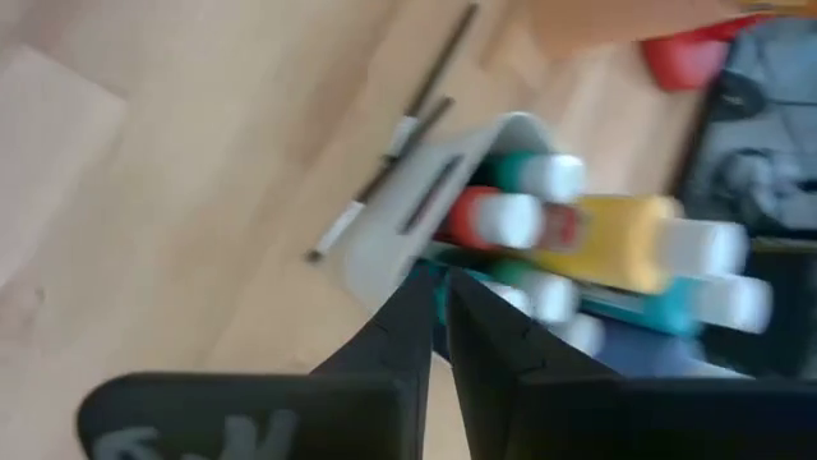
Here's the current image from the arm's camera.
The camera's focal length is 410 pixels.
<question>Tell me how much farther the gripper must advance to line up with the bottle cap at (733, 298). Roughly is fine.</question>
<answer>8 cm</answer>
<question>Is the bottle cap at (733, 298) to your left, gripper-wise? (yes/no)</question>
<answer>No</answer>
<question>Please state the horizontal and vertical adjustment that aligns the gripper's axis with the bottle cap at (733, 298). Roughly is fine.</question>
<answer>Right: 15 cm; down: 5 cm</answer>
